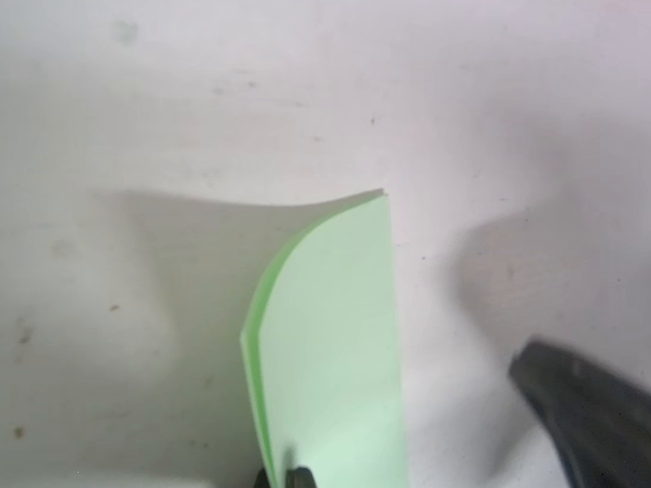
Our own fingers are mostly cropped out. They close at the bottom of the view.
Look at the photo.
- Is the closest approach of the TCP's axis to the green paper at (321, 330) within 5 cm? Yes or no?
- yes
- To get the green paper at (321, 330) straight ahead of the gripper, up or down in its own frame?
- up
